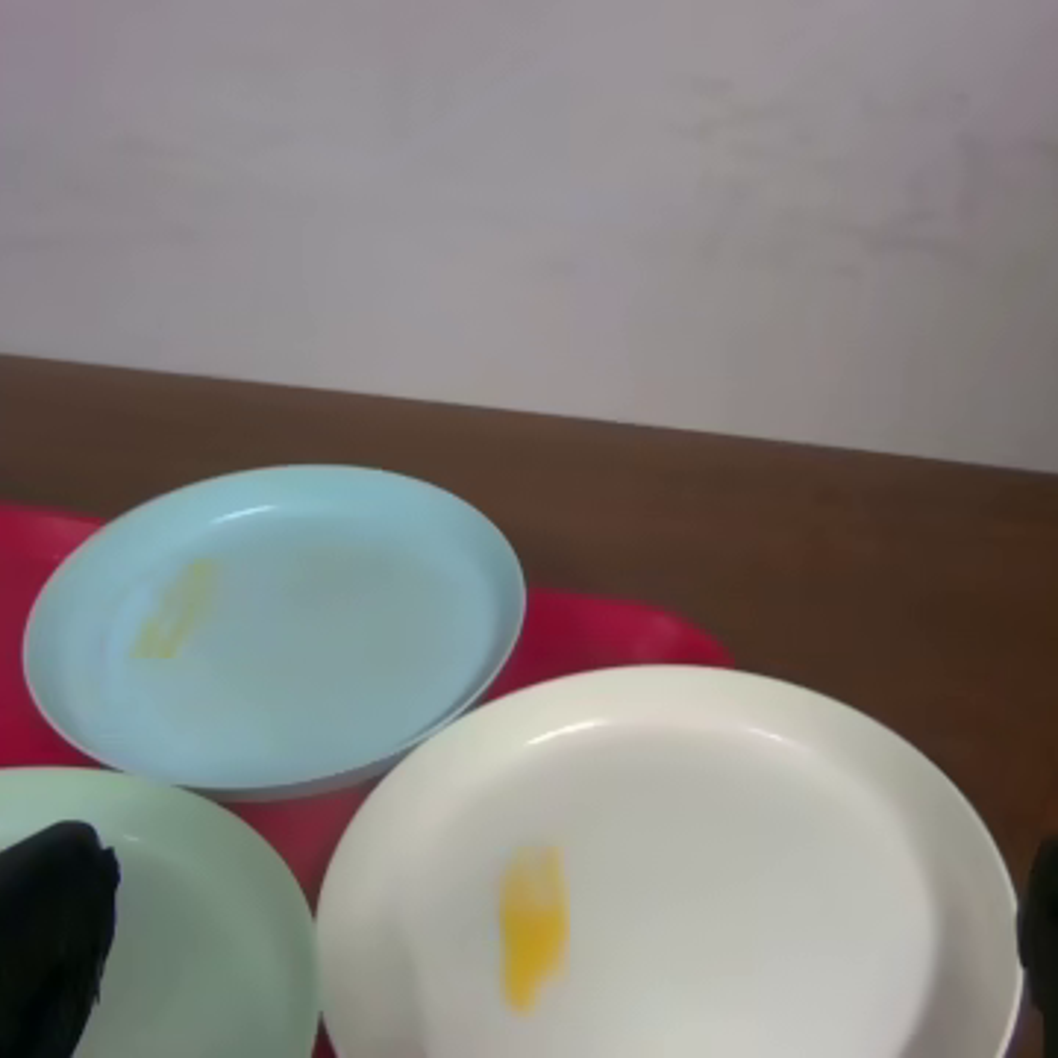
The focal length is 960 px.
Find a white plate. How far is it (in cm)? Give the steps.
Position in the image: (665, 868)
Edges: (333, 862), (1000, 862)
Size in pixels = 1000 - 333 = 667 px
Physical size ≈ 18.5 cm
Depth = focal length · physical size / size in pixels = 960 · 18.5 / 667 = 26.6 cm
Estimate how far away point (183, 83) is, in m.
0.560
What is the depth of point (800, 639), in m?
0.426
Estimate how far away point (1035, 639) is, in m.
0.440
